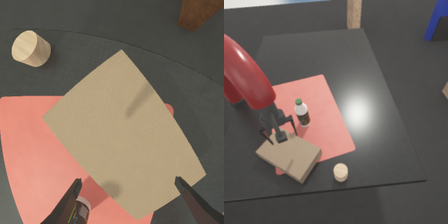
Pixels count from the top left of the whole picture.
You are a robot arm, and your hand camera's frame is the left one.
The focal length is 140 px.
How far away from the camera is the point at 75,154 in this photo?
0.186 metres

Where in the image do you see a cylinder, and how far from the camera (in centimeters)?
[30, 49], 17.8 centimeters

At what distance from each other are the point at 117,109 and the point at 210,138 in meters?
0.190

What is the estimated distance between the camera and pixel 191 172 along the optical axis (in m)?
0.179

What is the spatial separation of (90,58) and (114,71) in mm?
71

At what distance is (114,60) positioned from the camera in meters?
0.174

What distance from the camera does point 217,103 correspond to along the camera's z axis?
0.216 metres

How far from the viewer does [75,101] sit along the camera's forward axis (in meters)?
0.181

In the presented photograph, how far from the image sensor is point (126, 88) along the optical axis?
17.6cm

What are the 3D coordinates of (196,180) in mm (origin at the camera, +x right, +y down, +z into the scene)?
(135, 106, 180)

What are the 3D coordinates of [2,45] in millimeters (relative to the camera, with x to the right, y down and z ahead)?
(-242, -156, 228)

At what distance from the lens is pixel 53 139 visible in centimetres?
23.5

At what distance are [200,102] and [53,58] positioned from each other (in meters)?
0.267

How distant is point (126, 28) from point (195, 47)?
1.972 feet

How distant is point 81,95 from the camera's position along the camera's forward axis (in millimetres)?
180

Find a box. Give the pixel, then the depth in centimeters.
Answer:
(125, 137), 18.0 centimeters
